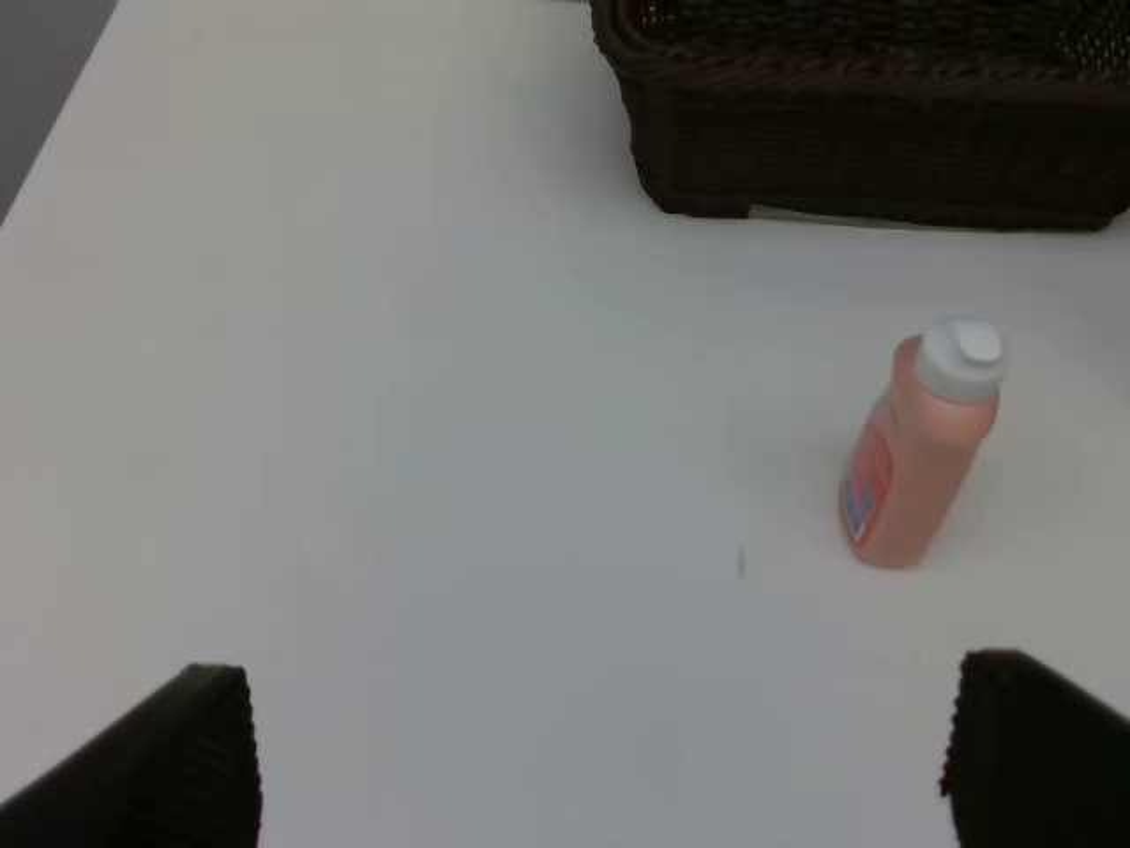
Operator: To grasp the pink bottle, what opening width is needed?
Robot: 0.038 metres
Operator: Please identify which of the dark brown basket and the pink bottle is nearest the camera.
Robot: The pink bottle
